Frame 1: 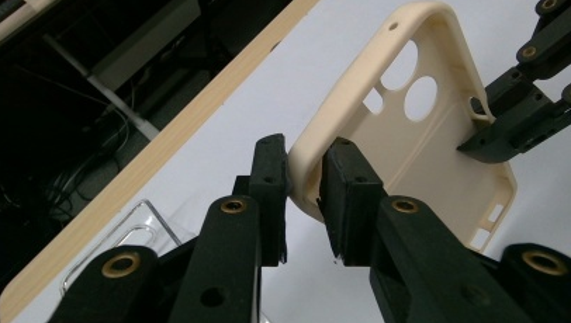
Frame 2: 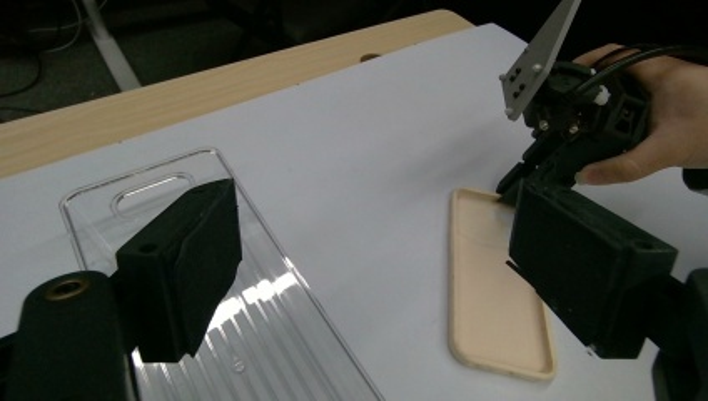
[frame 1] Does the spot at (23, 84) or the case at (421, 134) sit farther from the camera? Of the spot at (23, 84) and the case at (421, 134), the one sitting further away is the spot at (23, 84).
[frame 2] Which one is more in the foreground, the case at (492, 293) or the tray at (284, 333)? Of the tray at (284, 333) and the case at (492, 293), the one nearer the lens is the tray.
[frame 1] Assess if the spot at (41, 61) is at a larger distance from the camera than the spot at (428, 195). yes
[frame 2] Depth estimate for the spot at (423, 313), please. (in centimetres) The depth at the spot at (423, 313) is 28.7 cm.
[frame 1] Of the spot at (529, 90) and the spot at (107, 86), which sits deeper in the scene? Given the spot at (529, 90) and the spot at (107, 86), the farther one from the lens is the spot at (107, 86).
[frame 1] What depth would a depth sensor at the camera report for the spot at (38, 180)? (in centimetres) The camera is separated from the spot at (38, 180) by 164.7 cm.
